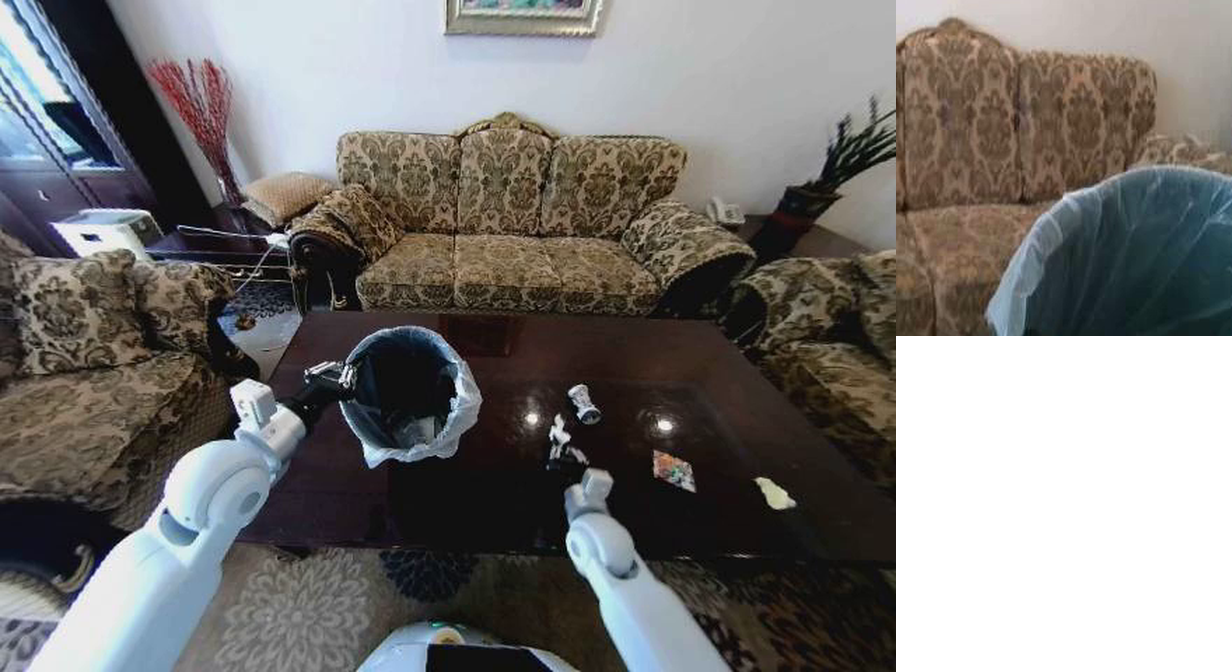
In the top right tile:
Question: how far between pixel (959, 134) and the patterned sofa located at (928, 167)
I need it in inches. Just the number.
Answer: 6.9

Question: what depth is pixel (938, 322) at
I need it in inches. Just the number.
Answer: 48.1

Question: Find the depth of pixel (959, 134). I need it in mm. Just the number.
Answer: 1807

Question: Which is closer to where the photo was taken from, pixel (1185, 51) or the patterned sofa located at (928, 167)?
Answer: patterned sofa located at (928, 167)

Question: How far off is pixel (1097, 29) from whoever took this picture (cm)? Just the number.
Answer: 245.7

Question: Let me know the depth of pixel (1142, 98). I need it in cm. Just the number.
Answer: 226.0

